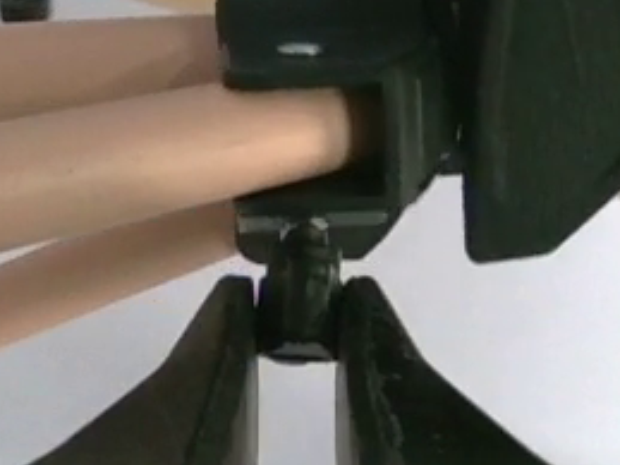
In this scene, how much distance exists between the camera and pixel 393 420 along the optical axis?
3.55 inches

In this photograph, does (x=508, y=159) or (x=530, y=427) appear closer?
(x=508, y=159)

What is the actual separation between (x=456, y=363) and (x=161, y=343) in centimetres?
18.7

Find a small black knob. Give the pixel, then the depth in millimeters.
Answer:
[302,286], 129 millimeters

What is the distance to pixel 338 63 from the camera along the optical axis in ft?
0.386

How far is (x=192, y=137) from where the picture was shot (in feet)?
0.360

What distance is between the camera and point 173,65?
0.126 metres

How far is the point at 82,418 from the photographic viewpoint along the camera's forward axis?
0.294 feet

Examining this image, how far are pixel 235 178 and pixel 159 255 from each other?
3.2cm

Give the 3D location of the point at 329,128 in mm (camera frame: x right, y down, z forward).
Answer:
(2, -12, 118)

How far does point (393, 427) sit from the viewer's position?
0.290 ft

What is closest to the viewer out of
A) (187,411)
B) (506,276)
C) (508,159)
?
(187,411)

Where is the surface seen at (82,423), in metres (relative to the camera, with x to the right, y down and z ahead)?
(-0.019, 0.016, 0.089)

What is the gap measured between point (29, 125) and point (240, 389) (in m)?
0.035

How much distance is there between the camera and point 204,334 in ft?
0.378

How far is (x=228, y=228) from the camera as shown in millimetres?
137
